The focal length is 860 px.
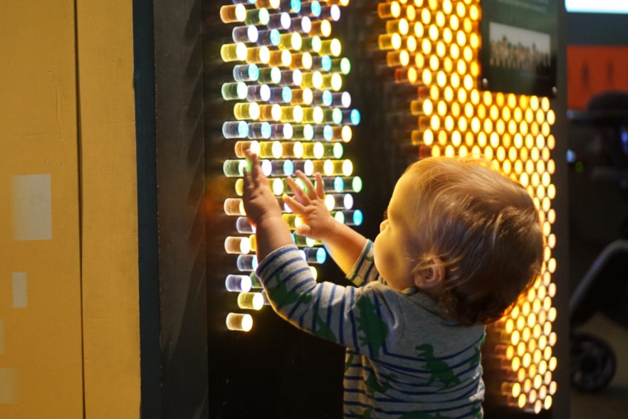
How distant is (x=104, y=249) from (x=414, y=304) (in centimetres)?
37

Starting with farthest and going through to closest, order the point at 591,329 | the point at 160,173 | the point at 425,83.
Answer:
the point at 591,329 → the point at 425,83 → the point at 160,173

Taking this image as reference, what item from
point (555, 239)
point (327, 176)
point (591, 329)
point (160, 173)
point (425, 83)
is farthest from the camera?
point (591, 329)

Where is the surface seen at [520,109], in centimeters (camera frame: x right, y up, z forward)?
(41, 20, 172)

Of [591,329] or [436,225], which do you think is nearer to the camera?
[436,225]

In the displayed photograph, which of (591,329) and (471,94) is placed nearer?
(471,94)

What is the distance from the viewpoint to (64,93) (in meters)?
1.02

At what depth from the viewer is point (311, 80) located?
1.15 m

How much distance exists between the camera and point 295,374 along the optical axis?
1186 mm

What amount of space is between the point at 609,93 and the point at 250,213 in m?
2.46

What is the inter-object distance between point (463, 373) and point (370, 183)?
0.35 metres

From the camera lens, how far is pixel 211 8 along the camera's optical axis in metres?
1.04

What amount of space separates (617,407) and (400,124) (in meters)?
1.81

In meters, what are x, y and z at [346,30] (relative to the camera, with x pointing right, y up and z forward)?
(0.05, 0.26, 1.25)

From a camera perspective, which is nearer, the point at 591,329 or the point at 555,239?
the point at 555,239

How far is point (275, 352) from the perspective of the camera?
1146 millimetres

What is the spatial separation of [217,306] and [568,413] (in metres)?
1.16

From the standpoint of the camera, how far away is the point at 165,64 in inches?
38.2

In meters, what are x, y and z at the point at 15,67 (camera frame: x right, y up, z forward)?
(-0.37, 0.18, 1.07)

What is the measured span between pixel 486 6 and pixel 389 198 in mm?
472

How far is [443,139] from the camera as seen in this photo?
1454 mm

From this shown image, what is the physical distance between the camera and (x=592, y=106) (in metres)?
3.17

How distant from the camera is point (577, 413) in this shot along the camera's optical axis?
108 inches
